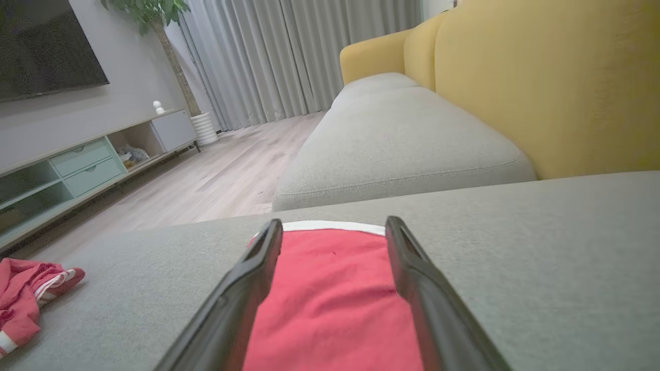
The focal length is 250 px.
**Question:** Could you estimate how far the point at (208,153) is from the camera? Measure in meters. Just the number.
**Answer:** 2.731

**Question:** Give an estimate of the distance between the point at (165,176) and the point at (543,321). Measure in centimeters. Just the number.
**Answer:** 272.1

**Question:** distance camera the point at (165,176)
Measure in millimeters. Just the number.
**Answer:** 2301

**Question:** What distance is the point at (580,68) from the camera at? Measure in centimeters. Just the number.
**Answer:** 37.1

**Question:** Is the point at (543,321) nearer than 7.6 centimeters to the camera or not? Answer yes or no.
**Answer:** No

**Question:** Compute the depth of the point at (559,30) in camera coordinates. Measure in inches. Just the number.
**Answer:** 15.7

